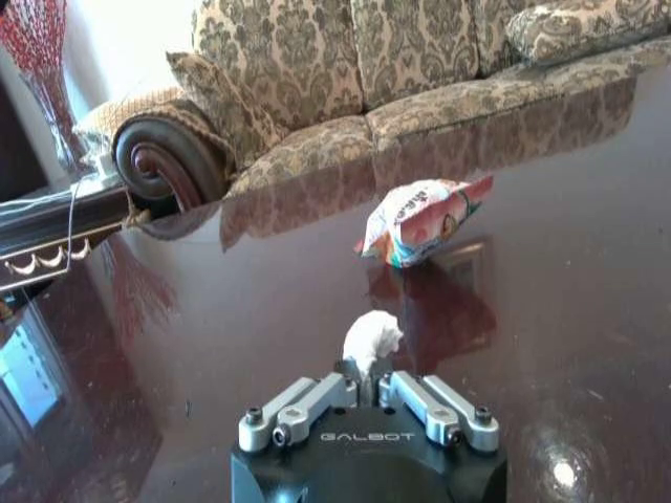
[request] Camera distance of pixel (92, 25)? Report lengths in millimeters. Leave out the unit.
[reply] 1745
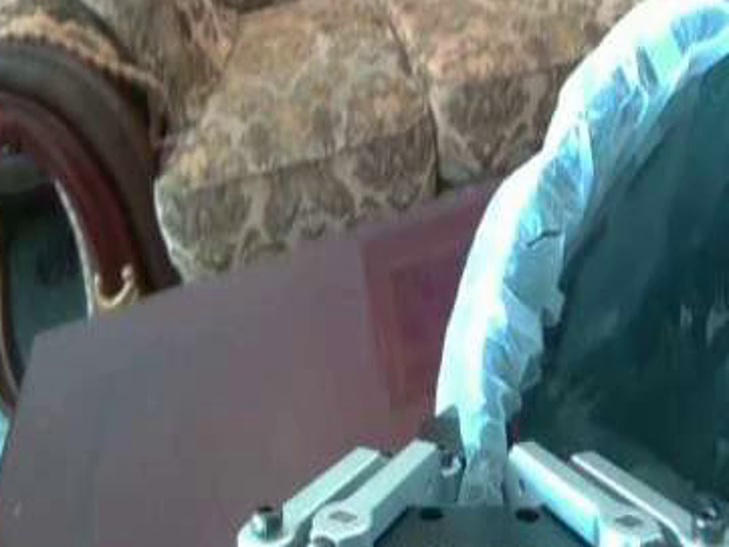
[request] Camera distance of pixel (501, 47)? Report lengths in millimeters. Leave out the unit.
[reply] 1238
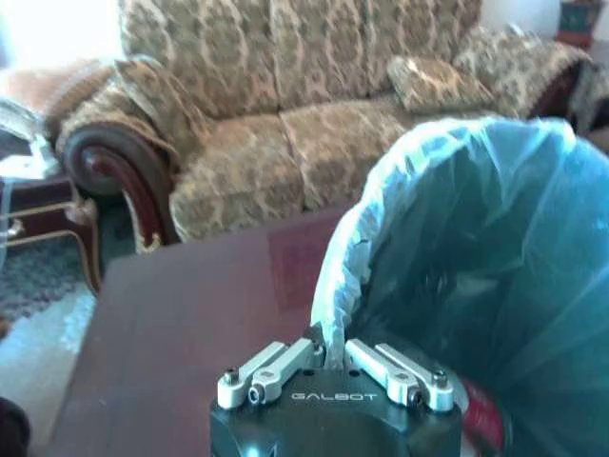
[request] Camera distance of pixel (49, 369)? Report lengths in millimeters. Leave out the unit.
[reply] 1203
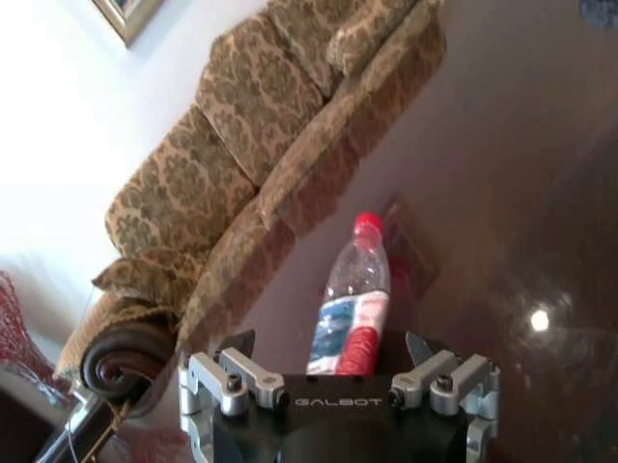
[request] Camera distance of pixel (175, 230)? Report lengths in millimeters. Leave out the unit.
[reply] 1684
